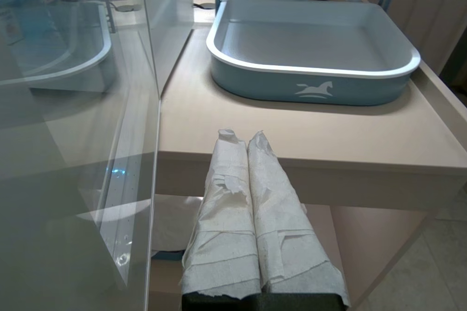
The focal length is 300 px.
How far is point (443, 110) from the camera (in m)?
0.459
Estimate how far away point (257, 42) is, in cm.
63.9
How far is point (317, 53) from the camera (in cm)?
60.5
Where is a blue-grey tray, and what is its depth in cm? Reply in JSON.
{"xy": [311, 46], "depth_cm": 62.8}
